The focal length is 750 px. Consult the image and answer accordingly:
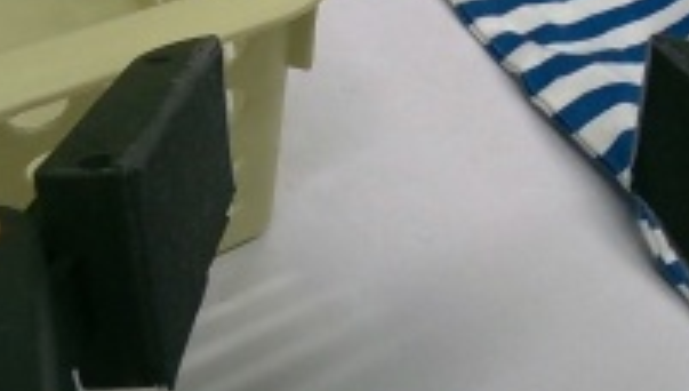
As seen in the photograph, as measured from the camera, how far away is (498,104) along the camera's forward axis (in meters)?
0.222

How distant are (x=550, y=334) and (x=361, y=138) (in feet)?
0.239

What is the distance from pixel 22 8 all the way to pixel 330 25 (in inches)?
3.65

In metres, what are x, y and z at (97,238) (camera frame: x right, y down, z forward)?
(-0.024, 0.004, 0.075)

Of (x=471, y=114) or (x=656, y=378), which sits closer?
(x=656, y=378)

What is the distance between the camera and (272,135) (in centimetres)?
15.2

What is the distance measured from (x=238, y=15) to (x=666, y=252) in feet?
0.435

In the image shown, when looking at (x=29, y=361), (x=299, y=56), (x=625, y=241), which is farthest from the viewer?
(x=625, y=241)

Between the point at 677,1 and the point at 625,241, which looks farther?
the point at 677,1

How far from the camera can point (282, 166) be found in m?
0.201

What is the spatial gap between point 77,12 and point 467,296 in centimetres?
14.4

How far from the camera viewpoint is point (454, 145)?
0.691 feet

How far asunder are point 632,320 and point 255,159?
101mm

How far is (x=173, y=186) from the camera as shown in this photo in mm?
83

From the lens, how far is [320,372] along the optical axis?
16.8cm

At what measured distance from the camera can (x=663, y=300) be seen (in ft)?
0.610

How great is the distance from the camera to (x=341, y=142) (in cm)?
20.8

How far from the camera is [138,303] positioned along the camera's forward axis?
3.05 inches

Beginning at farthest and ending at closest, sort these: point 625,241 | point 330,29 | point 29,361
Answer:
point 330,29, point 625,241, point 29,361

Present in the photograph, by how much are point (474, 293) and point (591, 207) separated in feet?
0.148

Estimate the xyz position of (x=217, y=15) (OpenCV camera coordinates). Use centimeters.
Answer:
(-1.9, -2.7, 11.0)

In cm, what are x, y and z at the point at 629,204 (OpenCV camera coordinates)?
(8.0, 0.2, 20.3)

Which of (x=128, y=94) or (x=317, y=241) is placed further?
(x=317, y=241)
